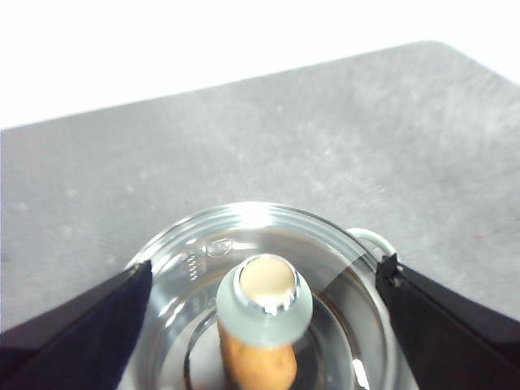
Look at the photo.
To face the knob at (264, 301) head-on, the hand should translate 0.1 cm left and 7.4 cm down.
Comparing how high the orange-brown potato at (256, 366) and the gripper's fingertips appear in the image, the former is lower.
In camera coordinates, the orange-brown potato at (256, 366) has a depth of 29.3 cm.
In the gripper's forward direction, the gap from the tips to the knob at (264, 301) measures 8.2 cm.
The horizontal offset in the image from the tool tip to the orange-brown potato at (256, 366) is 0.8 cm left.
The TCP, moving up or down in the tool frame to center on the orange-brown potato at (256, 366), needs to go 15.8 cm down.
